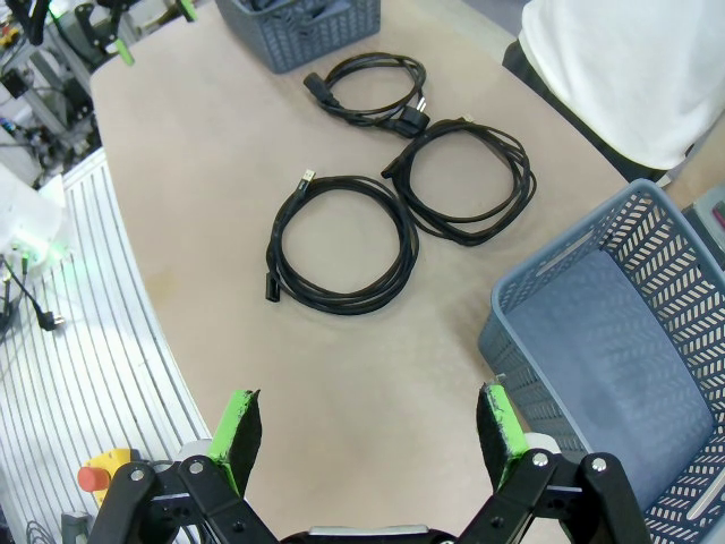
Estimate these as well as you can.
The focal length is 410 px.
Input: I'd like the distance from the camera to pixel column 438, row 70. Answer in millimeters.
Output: 556
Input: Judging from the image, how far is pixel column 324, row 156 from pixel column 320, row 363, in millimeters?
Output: 261
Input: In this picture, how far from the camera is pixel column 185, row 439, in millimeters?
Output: 526
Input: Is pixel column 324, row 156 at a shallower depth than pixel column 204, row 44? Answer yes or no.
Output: yes
